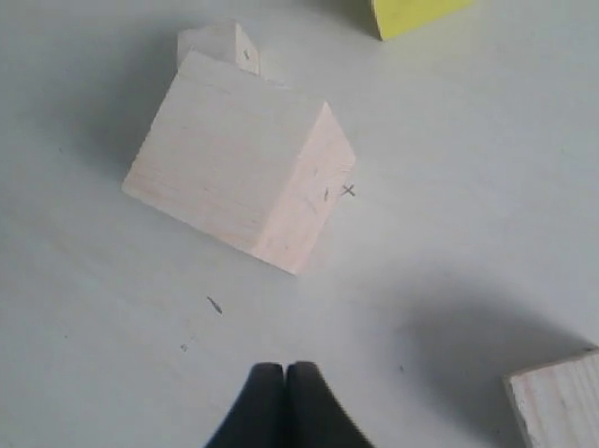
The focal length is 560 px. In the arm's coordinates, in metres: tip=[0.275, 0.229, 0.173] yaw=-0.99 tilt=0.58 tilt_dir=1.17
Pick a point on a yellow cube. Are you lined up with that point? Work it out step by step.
Yellow cube: pixel (396, 16)
Going straight down, the gripper lands at: (395, 352)
Offset right in the image ≈ 0.003 m
Offset up in the image ≈ 0.186 m
Image right, in the arm's axes = (cos(yaw), sin(yaw)) = (cos(-0.99), sin(-0.99)) = (0.549, -0.836)
Image up, in the arm's axes = (-sin(yaw), cos(yaw)) = (0.836, 0.549)
Move = offset right · image right + offset up · image up = 0.003 · (0.549, -0.836) + 0.186 · (0.836, 0.549) = (0.157, 0.100) m
Target = tip + move = (0.275, 0.229) + (0.157, 0.100) = (0.432, 0.329) m
Length of the move = √(0.157² + 0.100²) = 0.186 m
Lined up (within 0.02 m)? 0.186 ≥ 0.02, so no
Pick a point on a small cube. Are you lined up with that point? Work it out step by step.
Small cube: pixel (578, 406)
Going straight down, the gripper lands at: (395, 352)
Offset right in the image ≈ 0.079 m
Offset up in the image ≈ -0.016 m
Image right, in the arm's axes = (cos(yaw), sin(yaw)) = (cos(-0.99), sin(-0.99)) = (0.549, -0.836)
Image up, in the arm's axes = (-sin(yaw), cos(yaw)) = (0.836, 0.549)
Move = offset right · image right + offset up · image up = 0.079 · (0.549, -0.836) + (-0.016) · (0.836, 0.549) = (0.030, -0.075) m
Target = tip + move = (0.275, 0.229) + (0.030, -0.075) = (0.305, 0.154) m
Length of the move = √(0.030² + (-0.075)²) = 0.081 m
Lined up (within 0.02 m)? 0.081 ≥ 0.02, so no
